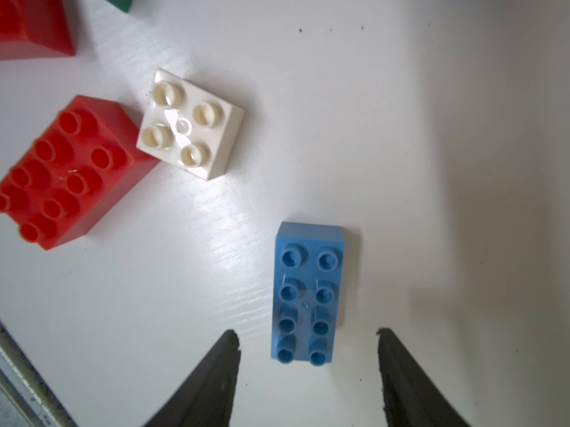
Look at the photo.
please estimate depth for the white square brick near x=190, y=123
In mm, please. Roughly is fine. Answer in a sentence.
The depth is 100 millimetres.
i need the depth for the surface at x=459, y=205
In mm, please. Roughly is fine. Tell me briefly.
117 millimetres, roughly.
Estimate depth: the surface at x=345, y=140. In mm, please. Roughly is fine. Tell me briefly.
Somewhere near 112 millimetres.
